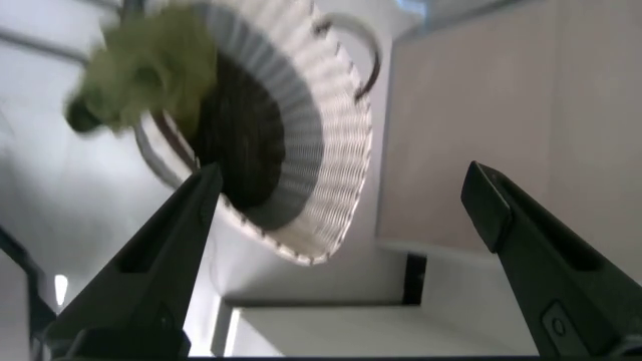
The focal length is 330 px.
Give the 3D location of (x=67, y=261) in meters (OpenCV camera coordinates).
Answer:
(-0.551, 0.178, 0.712)

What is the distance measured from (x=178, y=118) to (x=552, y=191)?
0.902 m

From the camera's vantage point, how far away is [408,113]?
1.207 meters

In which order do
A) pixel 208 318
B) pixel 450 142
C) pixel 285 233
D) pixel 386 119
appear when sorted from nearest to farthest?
1. pixel 285 233
2. pixel 208 318
3. pixel 450 142
4. pixel 386 119

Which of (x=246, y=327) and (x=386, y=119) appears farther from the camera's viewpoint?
(x=386, y=119)

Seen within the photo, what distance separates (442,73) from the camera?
1114 mm

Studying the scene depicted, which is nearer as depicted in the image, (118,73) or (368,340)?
(118,73)

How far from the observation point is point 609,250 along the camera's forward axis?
2.441 feet

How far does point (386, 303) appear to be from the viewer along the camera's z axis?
4.236ft

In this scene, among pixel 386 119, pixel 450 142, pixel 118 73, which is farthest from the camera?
pixel 386 119

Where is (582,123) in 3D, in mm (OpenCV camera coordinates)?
(662, -142, 805)

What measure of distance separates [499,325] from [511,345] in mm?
62

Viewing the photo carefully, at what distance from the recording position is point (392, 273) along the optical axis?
1.315 meters

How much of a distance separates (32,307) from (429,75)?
1.275 m

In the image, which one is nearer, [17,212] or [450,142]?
[17,212]

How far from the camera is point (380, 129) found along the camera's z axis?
1.273 metres

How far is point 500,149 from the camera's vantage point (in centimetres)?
94.8

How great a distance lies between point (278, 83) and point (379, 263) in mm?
835

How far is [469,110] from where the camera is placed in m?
1.027

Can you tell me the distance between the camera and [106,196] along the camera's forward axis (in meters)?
0.753

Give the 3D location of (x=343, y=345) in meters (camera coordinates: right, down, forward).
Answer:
(0.060, 0.383, 0.755)

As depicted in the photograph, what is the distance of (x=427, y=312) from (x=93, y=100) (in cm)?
123.8

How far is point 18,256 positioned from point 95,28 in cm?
51.5
